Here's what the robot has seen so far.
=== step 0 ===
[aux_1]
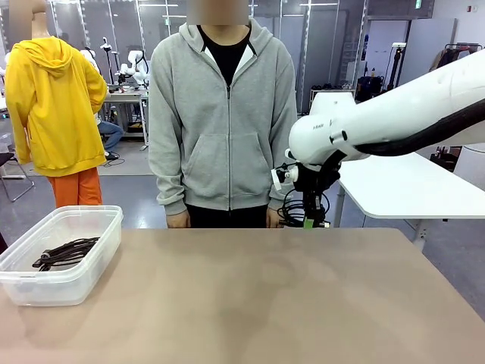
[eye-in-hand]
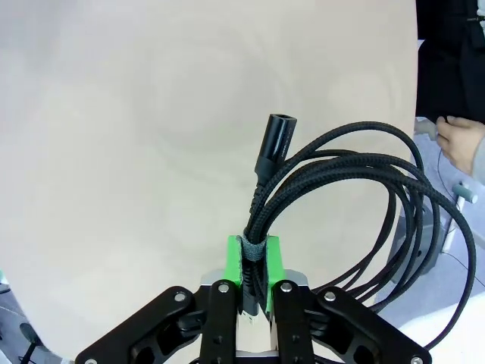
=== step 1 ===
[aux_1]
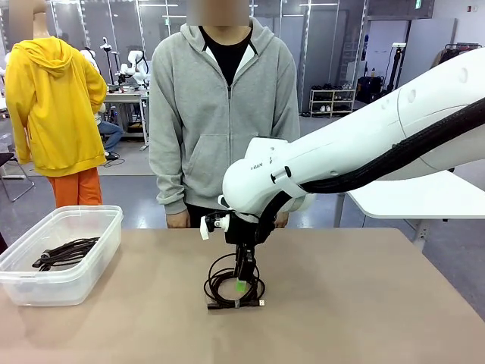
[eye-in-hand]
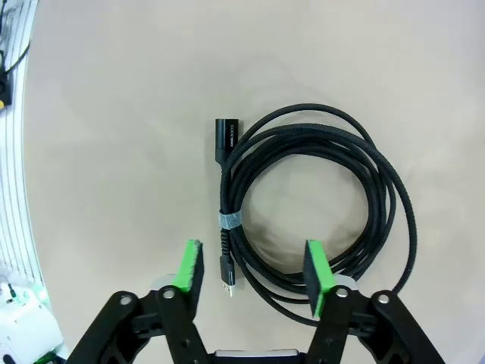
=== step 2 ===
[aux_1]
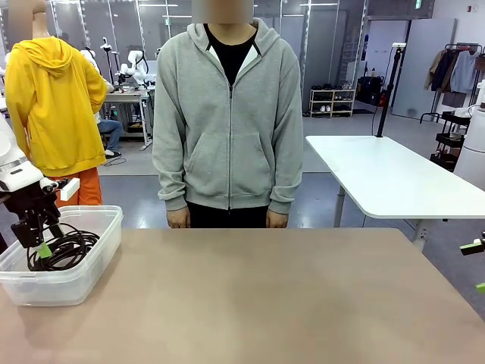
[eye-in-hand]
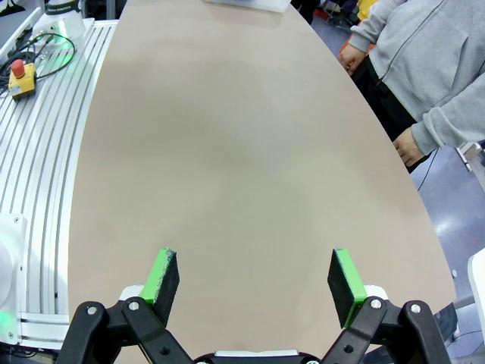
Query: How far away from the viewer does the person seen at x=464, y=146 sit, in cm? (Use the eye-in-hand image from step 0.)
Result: 31.7 cm
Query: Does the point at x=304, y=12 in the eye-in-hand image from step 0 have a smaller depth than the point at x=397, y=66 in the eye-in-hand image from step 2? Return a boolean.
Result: true
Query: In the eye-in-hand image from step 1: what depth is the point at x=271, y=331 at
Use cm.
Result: 22.7 cm
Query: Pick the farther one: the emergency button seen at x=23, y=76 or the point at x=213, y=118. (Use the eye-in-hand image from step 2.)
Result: the emergency button seen at x=23, y=76
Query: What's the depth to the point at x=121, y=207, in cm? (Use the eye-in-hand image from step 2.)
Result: 32.3 cm
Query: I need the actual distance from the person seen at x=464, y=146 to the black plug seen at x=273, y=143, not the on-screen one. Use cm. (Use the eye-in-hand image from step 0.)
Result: 37.4 cm
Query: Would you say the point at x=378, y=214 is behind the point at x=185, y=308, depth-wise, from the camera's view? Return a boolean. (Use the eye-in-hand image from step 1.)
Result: true
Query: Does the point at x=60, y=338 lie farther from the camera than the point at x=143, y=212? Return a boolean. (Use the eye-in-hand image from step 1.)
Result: true
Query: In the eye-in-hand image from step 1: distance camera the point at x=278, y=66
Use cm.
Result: 18.0 cm
